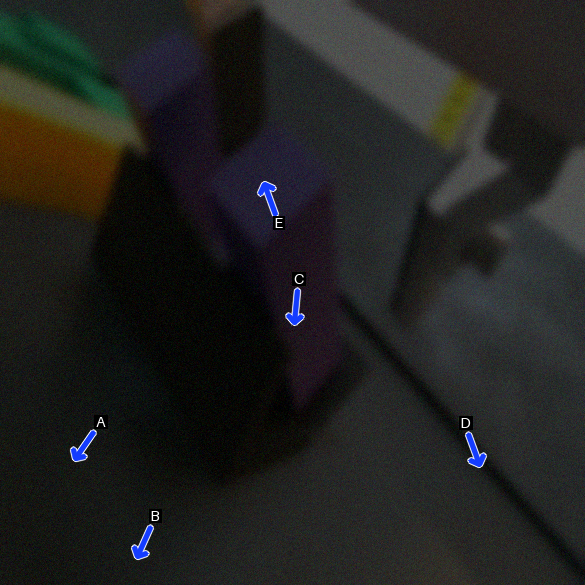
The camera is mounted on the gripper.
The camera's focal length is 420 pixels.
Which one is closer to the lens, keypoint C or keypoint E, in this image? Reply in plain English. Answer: Between keypoint C and keypoint E, the one that comes first in depth is keypoint E.
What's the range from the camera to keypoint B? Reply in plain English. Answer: Keypoint B is at a depth of 11.8 centimeters.
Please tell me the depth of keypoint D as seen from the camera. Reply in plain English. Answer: The distance from the camera to keypoint D is 31.7 centimeters.
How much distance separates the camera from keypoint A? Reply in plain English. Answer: Keypoint A lies at roughly 12.9 centimeters from the camera.
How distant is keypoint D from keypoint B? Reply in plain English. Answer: The distance from keypoint B to keypoint D is 27.7 centimeters.
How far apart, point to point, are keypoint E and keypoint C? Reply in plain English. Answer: Keypoint E and keypoint C are 4.3 centimeters apart.
